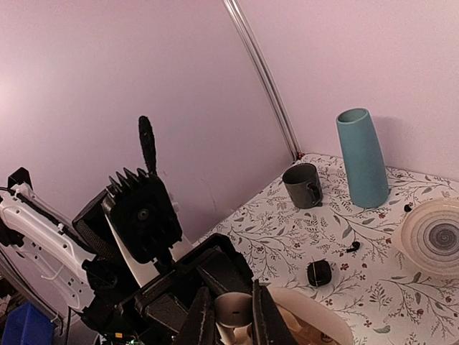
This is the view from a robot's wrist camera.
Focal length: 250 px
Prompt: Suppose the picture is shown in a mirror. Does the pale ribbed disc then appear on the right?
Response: No

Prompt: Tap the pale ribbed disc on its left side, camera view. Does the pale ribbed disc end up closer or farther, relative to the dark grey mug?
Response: Farther

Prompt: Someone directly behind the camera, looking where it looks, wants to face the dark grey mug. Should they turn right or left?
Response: Right

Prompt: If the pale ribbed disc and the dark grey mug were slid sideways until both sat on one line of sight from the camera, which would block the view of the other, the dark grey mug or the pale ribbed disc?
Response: The pale ribbed disc

